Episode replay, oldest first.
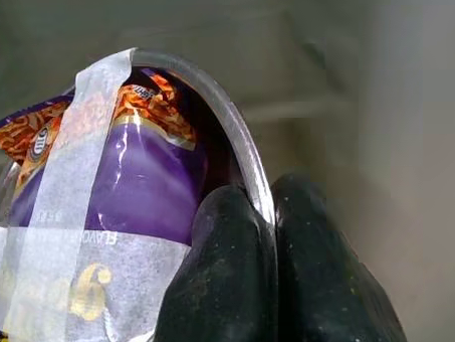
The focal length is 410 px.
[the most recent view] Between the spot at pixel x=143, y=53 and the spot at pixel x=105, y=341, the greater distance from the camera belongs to the spot at pixel x=143, y=53.
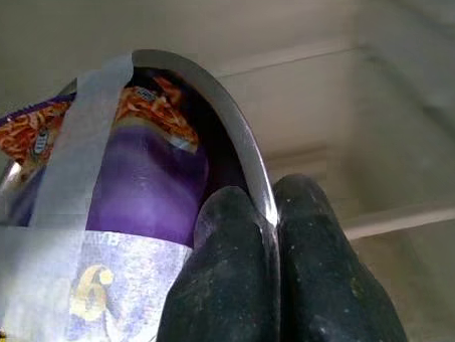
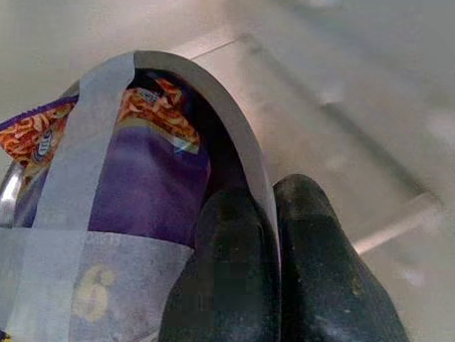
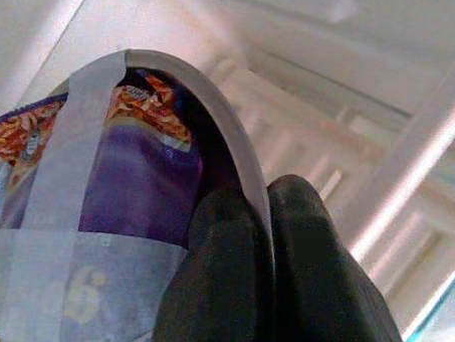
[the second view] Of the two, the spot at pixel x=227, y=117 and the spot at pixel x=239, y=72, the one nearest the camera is the spot at pixel x=227, y=117.
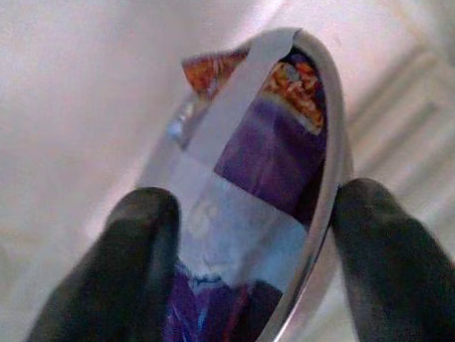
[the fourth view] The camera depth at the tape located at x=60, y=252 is 11.0 centimeters.
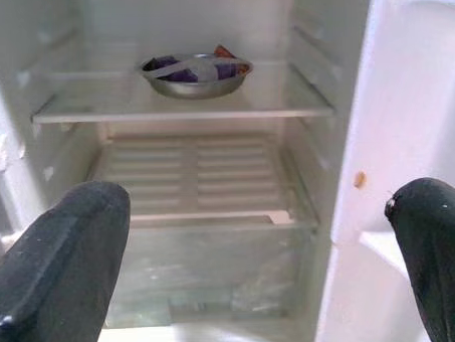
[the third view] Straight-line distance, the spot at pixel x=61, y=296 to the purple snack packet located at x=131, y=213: 2.7 centimeters.
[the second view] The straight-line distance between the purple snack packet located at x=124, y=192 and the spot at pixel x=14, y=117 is 7.4 centimeters.
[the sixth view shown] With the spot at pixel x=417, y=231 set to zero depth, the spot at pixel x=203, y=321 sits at 60.5 centimeters.
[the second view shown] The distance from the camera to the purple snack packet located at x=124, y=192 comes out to 11.3 centimeters.
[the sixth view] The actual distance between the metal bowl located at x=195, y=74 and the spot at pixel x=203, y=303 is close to 37.8 centimeters.
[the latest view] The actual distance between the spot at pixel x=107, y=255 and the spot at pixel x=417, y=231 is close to 6.8 centimeters.
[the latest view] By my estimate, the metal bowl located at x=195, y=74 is 53.8 centimeters from the camera.
